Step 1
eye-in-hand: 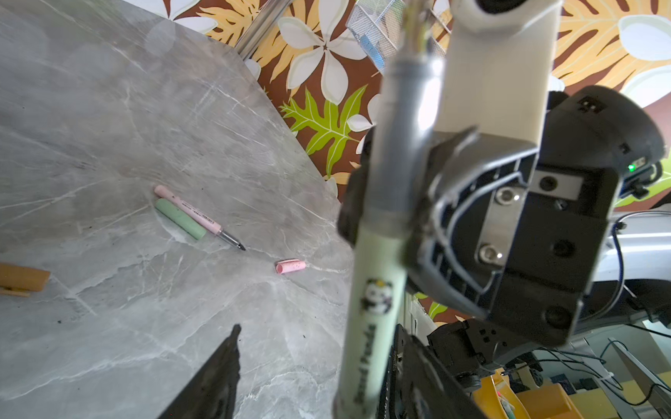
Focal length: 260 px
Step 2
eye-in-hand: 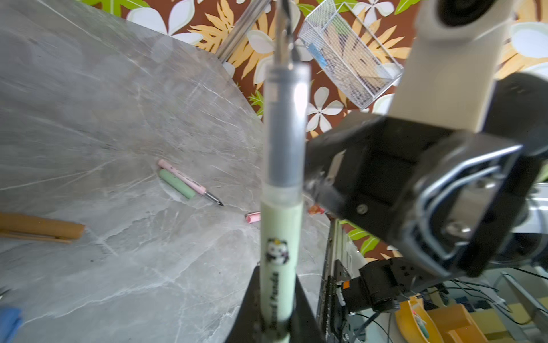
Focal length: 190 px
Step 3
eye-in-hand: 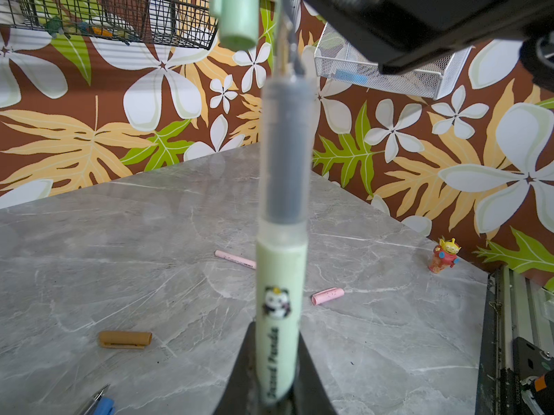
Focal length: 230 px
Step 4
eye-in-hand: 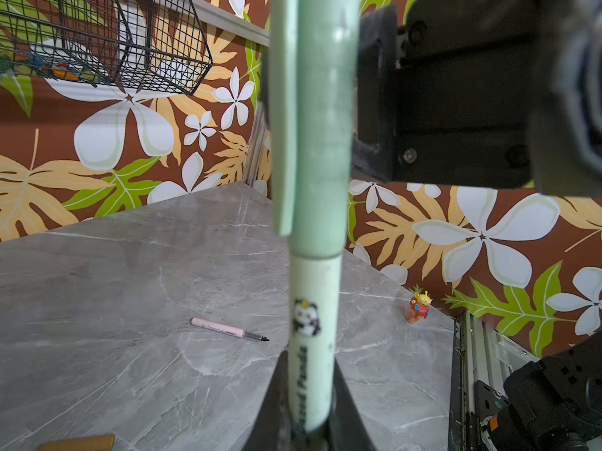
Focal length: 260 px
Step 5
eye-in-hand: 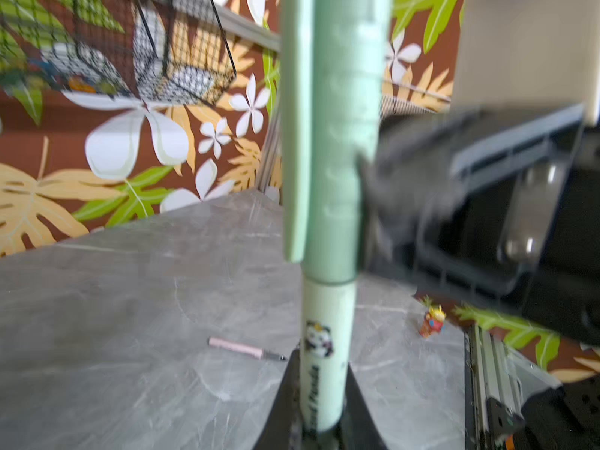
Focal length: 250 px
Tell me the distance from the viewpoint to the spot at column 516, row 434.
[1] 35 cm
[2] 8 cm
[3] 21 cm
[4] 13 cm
1
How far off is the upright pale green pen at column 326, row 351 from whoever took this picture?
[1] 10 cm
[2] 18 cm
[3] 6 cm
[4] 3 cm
3
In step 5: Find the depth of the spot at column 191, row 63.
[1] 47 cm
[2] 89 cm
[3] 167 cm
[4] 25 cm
1
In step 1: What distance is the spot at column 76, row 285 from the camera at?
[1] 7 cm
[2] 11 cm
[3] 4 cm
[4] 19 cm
4
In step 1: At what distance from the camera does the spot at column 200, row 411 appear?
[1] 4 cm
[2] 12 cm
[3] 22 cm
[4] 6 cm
4
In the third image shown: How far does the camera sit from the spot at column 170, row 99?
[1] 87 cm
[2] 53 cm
2
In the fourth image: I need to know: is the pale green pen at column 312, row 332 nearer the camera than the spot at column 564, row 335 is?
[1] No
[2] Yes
2
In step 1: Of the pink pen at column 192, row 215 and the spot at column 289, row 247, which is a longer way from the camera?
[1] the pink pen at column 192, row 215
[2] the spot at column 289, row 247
2
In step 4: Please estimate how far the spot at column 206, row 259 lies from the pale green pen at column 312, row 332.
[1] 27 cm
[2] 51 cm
2
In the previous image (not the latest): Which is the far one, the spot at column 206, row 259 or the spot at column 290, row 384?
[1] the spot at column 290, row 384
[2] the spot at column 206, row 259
2
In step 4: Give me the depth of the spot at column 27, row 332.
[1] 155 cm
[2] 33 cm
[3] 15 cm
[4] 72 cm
2
